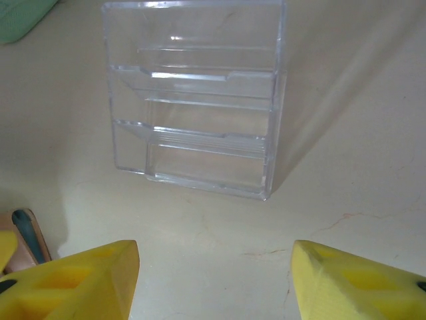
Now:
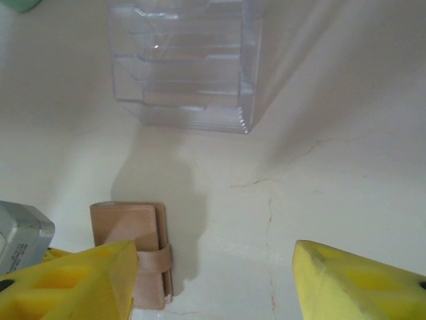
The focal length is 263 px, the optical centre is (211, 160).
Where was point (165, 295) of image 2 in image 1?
out of view
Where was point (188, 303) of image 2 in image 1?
out of view
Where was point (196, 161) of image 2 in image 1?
[207, 224]
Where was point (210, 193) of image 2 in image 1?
[222, 258]
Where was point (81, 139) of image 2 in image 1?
[77, 189]
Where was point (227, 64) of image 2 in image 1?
[243, 122]
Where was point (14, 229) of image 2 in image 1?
out of view
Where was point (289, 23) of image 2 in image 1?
[316, 81]
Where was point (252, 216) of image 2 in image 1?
[268, 286]
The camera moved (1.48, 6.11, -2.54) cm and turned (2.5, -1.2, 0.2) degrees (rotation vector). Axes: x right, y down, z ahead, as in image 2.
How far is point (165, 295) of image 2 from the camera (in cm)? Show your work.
In image 1: out of view, so can't triangulate
Depth ≈ 25.8 cm
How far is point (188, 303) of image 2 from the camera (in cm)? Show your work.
In image 1: out of view, so can't triangulate
Depth ≈ 25.8 cm
